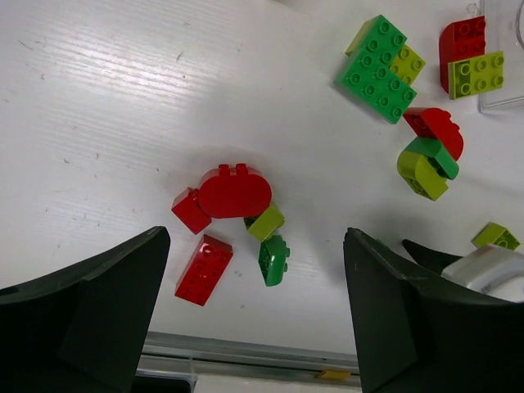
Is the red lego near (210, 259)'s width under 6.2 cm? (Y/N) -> Y
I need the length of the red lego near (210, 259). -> Around 6.5 cm
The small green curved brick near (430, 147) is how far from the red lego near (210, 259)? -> Around 23.0 cm
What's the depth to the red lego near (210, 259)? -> Around 30.2 cm
